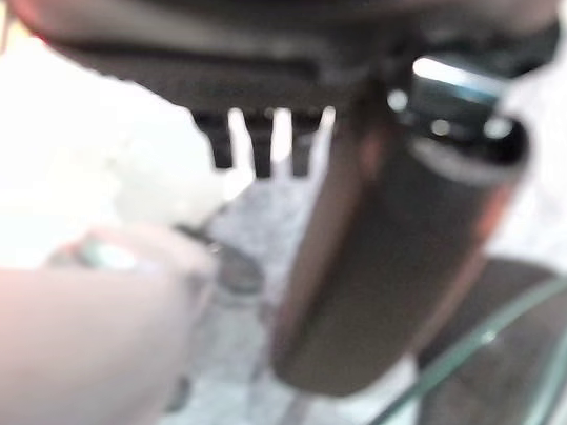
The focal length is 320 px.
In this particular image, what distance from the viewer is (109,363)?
4.28 inches

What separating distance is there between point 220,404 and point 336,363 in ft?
1.650

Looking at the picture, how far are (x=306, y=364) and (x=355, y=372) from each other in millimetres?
15

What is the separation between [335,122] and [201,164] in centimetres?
46.7

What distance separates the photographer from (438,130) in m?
0.052

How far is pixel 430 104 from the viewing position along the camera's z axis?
5.0cm

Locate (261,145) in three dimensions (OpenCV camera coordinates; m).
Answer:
(-0.011, -0.033, 0.157)

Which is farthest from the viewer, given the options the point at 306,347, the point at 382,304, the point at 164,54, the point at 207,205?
the point at 207,205

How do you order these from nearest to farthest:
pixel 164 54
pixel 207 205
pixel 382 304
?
pixel 164 54, pixel 382 304, pixel 207 205

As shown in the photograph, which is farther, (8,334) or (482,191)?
(8,334)

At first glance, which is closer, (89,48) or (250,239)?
(89,48)

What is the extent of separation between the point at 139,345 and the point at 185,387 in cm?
46.2

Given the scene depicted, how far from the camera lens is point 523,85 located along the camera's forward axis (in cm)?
61.0

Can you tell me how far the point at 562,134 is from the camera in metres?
0.623

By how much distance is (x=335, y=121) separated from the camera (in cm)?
7.0

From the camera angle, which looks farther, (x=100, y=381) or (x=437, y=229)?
(x=100, y=381)

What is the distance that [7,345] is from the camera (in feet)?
0.283

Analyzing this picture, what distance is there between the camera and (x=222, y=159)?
0.152 metres

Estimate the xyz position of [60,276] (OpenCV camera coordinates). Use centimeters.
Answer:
(-7.3, 2.1, 10.4)

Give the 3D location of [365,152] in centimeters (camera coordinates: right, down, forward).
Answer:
(1.5, -1.1, 5.7)

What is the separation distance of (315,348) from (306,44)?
0.080 meters

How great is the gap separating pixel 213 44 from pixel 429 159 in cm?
3.7

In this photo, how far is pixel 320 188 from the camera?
0.078 meters
